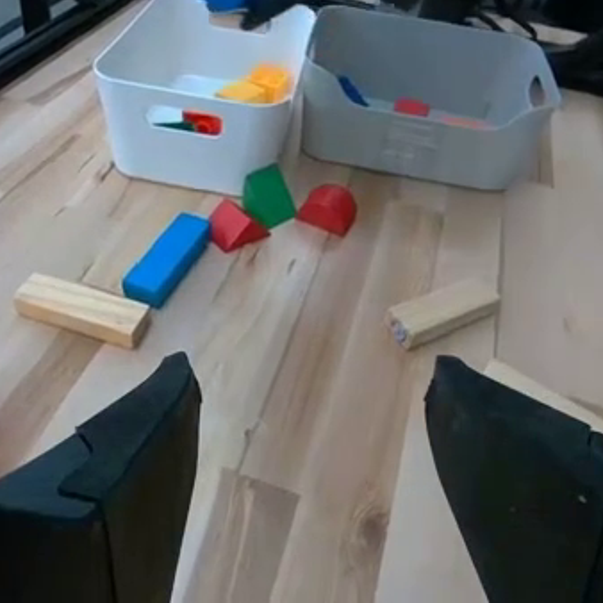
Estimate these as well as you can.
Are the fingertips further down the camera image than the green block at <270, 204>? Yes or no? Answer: yes
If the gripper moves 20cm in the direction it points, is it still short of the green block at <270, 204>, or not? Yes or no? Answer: yes
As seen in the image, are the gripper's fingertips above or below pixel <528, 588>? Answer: above
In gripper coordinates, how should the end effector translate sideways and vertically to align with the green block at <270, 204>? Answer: left by 0.2cm / down by 3.1cm
